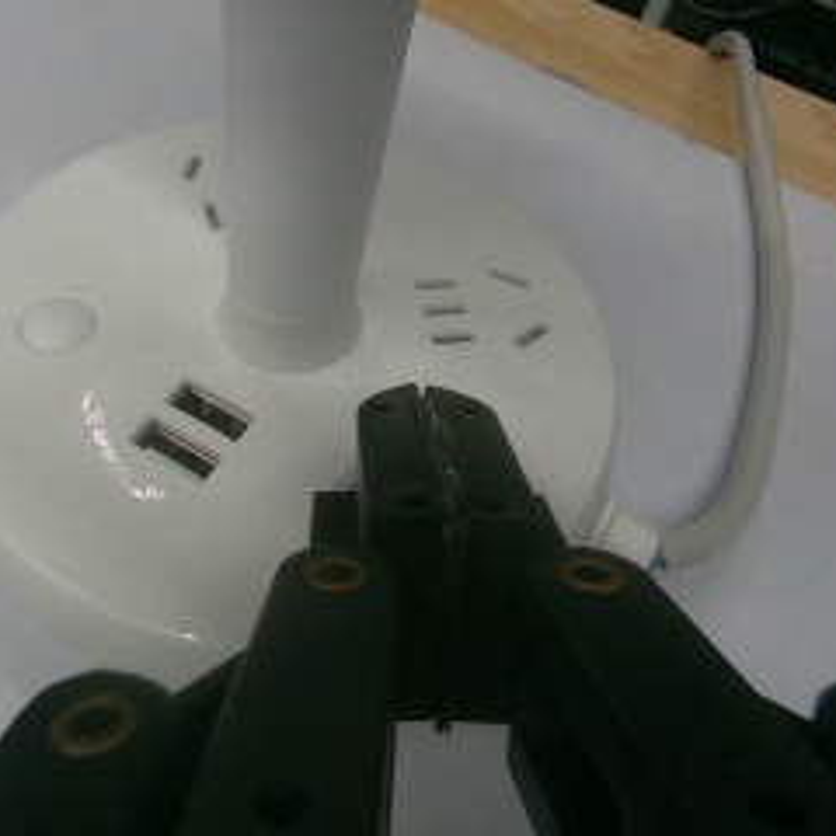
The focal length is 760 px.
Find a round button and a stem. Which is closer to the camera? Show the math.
Round button: at (53, 325), depth ≈ 12.5 cm
Stem: at (311, 172), depth ≈ 8.9 cm
Comparison: 8.9 < 12.5
Closer: stem
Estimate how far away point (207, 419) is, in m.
0.118
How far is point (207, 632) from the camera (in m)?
0.100
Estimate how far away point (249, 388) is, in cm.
12.2
